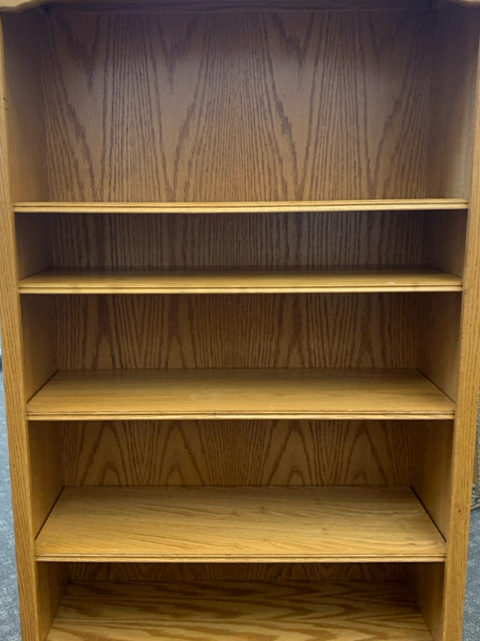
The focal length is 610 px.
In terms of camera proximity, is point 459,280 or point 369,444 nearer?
point 459,280

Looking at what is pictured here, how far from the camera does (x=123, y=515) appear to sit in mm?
1705

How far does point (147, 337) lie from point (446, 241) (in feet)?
2.83

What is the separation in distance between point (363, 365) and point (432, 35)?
91cm

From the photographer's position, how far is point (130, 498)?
1.80m

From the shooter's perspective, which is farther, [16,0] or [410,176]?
[410,176]

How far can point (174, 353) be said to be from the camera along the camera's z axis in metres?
1.80

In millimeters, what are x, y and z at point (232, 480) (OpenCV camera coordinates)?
(-23, 500, 1894)

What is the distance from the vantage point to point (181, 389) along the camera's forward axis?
1.62 meters

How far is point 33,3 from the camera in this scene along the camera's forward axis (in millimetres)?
1282

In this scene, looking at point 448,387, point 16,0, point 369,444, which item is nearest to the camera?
point 16,0

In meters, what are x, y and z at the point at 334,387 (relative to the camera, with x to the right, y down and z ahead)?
(0.25, 0.18, 1.63)

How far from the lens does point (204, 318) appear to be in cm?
178

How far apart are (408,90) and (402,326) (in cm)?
65

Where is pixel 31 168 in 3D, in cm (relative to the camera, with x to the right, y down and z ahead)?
(-53, -39, 154)

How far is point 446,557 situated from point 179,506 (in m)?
0.73

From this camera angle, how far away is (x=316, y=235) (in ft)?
5.77

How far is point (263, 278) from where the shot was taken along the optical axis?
1.51m

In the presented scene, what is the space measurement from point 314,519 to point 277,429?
287 millimetres

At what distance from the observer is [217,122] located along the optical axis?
1.68 metres

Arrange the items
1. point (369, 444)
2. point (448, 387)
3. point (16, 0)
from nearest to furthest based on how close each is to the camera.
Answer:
point (16, 0), point (448, 387), point (369, 444)

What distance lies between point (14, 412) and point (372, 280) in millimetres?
901
